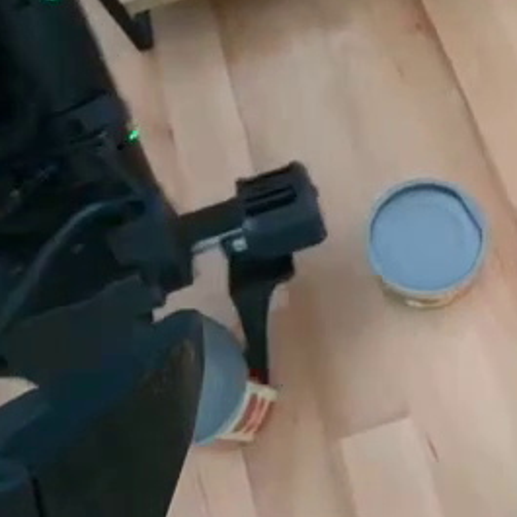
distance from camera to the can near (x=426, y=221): 33.8 cm
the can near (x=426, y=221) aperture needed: 6.2 cm
